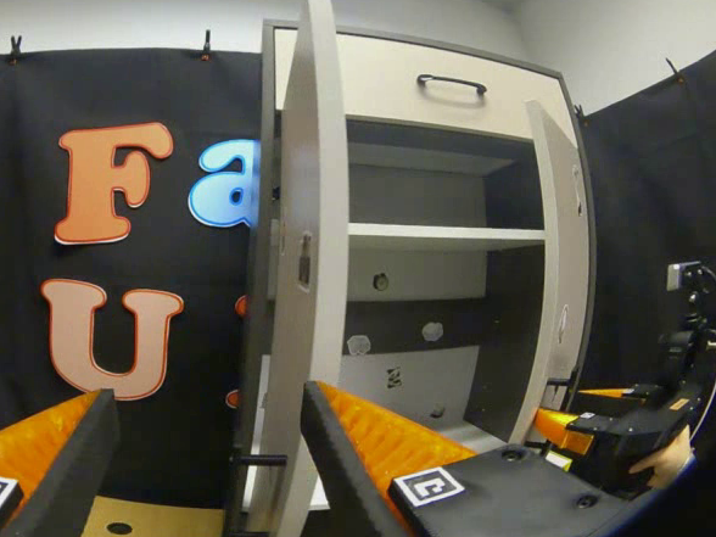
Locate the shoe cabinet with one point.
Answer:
(417, 256)

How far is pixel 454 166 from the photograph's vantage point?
0.758 metres

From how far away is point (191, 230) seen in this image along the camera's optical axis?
741 mm

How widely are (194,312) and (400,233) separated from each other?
0.474 m

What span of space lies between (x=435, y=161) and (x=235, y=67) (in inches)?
22.07

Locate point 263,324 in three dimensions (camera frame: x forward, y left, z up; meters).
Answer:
(0.429, 0.103, -0.073)

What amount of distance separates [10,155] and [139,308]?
0.546 metres

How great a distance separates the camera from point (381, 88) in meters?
0.495

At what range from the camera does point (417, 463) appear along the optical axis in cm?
10.1

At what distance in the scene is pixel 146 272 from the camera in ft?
2.345

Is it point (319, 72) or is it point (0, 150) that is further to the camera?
point (0, 150)

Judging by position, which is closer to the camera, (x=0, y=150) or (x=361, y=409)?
(x=361, y=409)

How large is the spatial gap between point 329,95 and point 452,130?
0.386 meters

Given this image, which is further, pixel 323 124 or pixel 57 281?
pixel 57 281

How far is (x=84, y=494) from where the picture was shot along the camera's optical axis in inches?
3.19

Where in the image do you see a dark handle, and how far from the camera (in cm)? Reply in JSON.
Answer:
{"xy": [451, 83], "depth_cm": 53.1}

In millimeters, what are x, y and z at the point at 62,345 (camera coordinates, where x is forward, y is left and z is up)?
(651, 607, -221)

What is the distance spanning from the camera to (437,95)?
52.3 centimetres

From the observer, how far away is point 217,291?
0.763 meters
